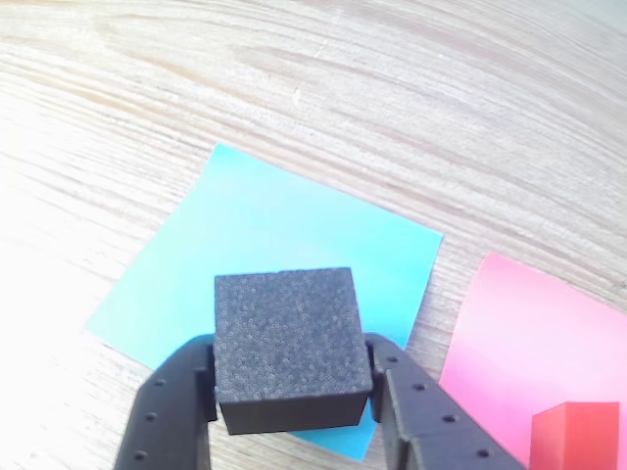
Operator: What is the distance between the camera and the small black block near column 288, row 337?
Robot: around 4.4 inches
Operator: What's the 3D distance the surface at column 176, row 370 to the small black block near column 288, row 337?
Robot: around 1.4 inches
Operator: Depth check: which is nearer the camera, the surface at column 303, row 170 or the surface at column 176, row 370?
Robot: the surface at column 176, row 370
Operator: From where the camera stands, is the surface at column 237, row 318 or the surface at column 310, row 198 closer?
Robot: the surface at column 237, row 318
